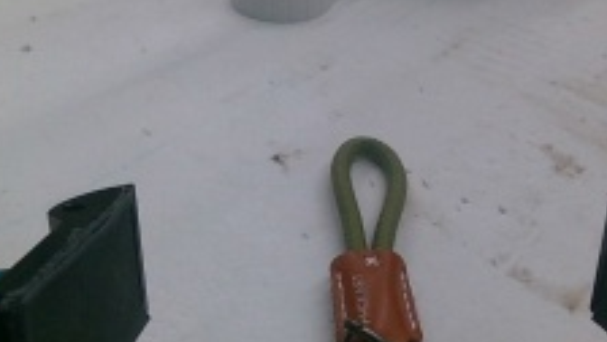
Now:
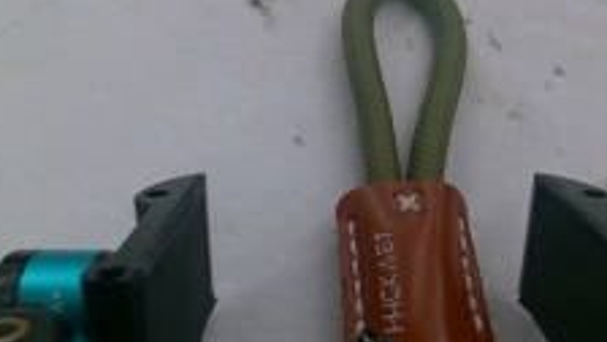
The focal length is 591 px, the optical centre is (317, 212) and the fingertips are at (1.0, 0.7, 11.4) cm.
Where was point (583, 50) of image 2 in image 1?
[480, 188]
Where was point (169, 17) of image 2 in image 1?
[221, 165]
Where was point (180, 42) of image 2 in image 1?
[228, 179]
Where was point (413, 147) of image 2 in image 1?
[374, 235]
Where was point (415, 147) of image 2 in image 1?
[376, 235]
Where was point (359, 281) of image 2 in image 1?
[344, 303]
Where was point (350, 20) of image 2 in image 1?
[336, 166]
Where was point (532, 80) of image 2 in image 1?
[448, 205]
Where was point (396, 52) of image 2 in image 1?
[365, 187]
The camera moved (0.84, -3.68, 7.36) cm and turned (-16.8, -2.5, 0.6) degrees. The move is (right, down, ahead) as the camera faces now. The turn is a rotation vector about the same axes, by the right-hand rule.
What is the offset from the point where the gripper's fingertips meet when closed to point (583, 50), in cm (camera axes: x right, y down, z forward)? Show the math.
In image 1: (480, 188)
Lens distortion: small
With the camera's turn undone = (480, 188) rotated by (16.8, 2.5, -0.6) degrees = (518, 3)
Disparity in x = 518 − 583 = -65 px
Pixels from centre = 518 − 317 = 201 px
Depth = (focal length × move right − pixels from centre × move ahead) / disparity = (591 × 0.84 − 201 × 7.36) / (-65) = (496.44 − 1479.36) / (-65) = -982.92 / (-65) = 15.1 cm
Right of the camera = (x − centre x) × depth / focal length = (583 − 317) × 15.1 / 591 = 6.8 cm
Down from the camera = (y − centre y) × depth / focal length = (50 − 212) × 15.1 / 591 = -4.1 cm
From the fingertips = (right, down, depth) − fingertips = (6.8, -4.1, 15.1) − (1.0, 0.7, 11.4) = (5.8, -4.8, 3.7) cm
Between the fingers? no
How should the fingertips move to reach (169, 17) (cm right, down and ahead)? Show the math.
In image 1: (221, 165)
Lens distortion: small
With the camera's turn undone = (221, 165) rotated by (16.8, 2.5, -0.6) degrees = (240, -17)
Disparity in x = 240 − 169 = 71 px
Pixels from centre = 240 − 317 = -77 px
Depth = (focal length × move right − pixels from centre × move ahead) / disparity = (591 × 0.84 − (-77) × 7.36) / 71 = (496.44 − (-566.72)) / 71 = 1063.16 / 71 = 15.0 cm
Right of the camera = (x − centre x) × depth / focal length = (169 − 317) × 15.0 / 591 = -3.8 cm
Down from the camera = (y − centre y) × depth / focal length = (17 − 212) × 15.0 / 591 = -4.9 cm
From the fingertips = (right, down, depth) − fingertips = (-3.8, -4.9, 15.0) − (1.0, 0.7, 11.4) = (-4.8, -5.6, 3.6) cm
Between the fingers? no
